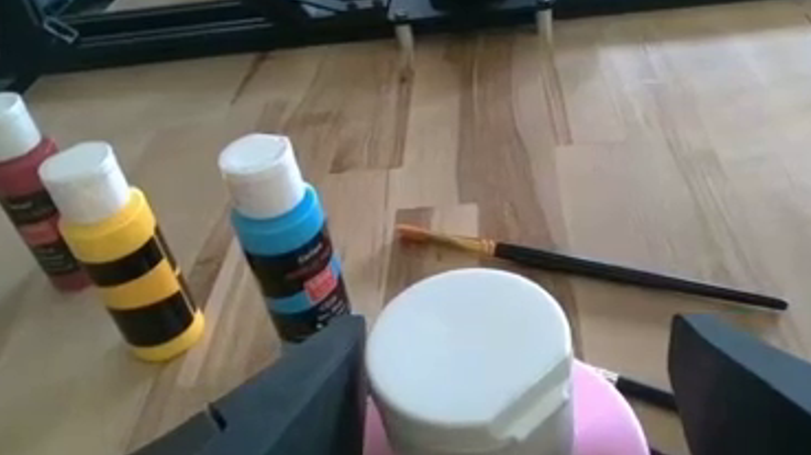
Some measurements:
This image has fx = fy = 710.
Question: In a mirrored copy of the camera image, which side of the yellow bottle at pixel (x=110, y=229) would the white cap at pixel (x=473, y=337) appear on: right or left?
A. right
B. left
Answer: B

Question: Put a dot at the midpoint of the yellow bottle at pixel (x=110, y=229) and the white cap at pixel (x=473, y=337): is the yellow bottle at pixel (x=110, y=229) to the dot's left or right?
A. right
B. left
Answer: B

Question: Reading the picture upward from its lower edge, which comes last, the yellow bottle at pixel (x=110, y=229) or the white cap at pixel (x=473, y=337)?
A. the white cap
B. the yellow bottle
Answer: B

